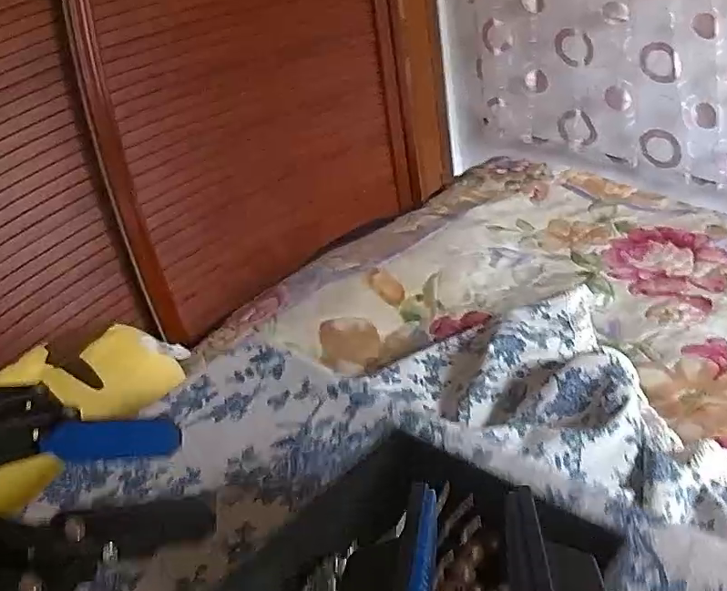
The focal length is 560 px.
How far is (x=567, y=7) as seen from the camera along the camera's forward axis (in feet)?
5.78

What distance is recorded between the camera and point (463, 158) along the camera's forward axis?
239.8 cm

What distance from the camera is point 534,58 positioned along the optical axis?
1.95 meters

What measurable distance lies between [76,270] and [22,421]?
77.9cm

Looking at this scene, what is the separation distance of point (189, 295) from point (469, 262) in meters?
0.53

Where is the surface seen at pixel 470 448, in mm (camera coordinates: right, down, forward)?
(62, 90, 318)

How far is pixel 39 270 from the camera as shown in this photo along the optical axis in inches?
32.28

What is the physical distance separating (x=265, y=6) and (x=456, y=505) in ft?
3.36

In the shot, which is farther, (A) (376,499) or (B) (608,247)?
(B) (608,247)

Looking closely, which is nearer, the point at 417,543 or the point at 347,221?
the point at 417,543

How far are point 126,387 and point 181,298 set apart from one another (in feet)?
1.24

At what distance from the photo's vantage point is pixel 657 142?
69.83 inches

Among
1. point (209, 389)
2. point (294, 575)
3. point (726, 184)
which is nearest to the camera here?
point (294, 575)

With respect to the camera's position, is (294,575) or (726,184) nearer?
(294,575)

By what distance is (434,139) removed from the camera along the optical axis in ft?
7.20

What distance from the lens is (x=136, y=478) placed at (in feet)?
1.18

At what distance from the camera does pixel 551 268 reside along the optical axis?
1.03 metres

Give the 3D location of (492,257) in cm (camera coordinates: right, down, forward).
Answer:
(24.8, -7.6, 107.2)

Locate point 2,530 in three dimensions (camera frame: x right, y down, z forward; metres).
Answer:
(-0.109, 0.062, 0.128)

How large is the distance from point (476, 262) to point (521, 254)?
105 mm

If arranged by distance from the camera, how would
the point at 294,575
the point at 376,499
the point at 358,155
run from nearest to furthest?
1. the point at 294,575
2. the point at 376,499
3. the point at 358,155

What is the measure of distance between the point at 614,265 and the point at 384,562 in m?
1.04

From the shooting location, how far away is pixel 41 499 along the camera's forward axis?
356 millimetres
